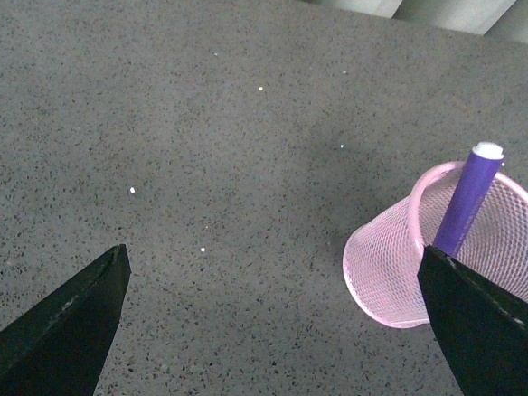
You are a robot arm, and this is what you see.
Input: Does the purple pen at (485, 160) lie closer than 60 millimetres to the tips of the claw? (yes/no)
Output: No
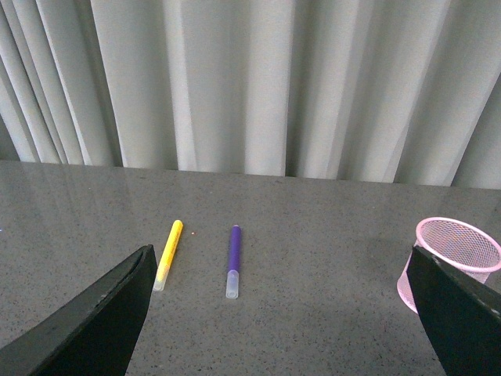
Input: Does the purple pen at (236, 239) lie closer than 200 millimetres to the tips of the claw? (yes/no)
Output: No
